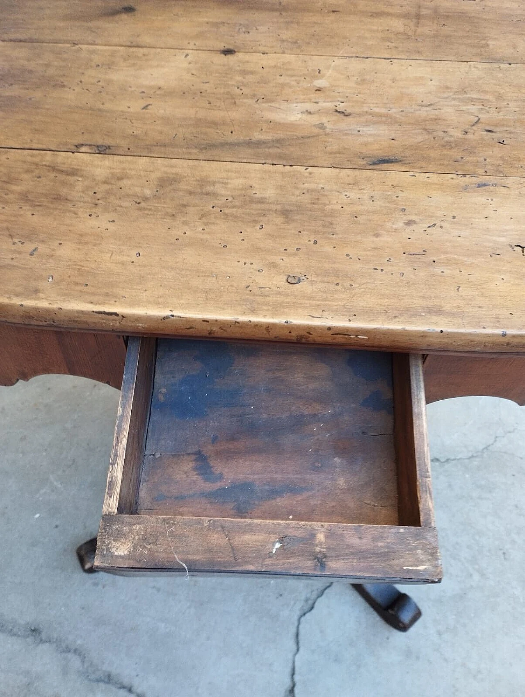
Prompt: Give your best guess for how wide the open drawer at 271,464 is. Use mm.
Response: 383mm or so.

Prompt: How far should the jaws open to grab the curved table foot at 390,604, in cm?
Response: Just about 5.4cm.

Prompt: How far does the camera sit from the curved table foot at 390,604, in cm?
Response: It's about 136.7cm away.

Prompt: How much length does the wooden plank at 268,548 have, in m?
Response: 0.360m or so.

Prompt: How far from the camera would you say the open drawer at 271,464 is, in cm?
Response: Roughly 102.0cm.

